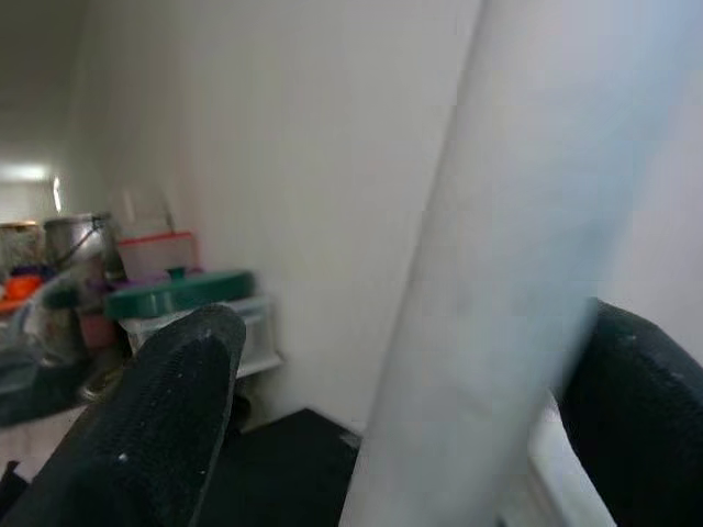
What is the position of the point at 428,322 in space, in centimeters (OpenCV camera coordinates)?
(1.2, 1.0, 7.5)

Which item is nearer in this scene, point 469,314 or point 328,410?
point 469,314

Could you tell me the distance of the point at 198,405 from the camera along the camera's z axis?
73 mm

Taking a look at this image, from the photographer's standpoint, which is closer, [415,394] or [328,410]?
[415,394]

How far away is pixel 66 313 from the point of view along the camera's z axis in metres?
0.965

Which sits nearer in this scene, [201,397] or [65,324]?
[201,397]

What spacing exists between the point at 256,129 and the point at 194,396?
0.871 metres

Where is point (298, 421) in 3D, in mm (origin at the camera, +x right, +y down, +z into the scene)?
(-112, 290, 826)

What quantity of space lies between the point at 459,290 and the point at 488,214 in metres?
0.014

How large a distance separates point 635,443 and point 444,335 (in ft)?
0.107

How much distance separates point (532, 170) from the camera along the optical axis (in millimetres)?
66

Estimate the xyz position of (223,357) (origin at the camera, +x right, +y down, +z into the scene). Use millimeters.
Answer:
(-25, 17, 83)

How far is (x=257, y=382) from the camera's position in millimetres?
979

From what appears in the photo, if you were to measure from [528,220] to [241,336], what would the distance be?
62 mm

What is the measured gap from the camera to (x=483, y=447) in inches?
2.93

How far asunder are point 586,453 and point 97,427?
0.253ft

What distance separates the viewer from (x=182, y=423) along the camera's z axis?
0.068 metres

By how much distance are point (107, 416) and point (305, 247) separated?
0.756 m

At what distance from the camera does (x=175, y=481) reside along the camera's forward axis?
0.064 m

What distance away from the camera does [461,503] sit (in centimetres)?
7.6

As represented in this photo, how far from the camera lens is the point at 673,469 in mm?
63
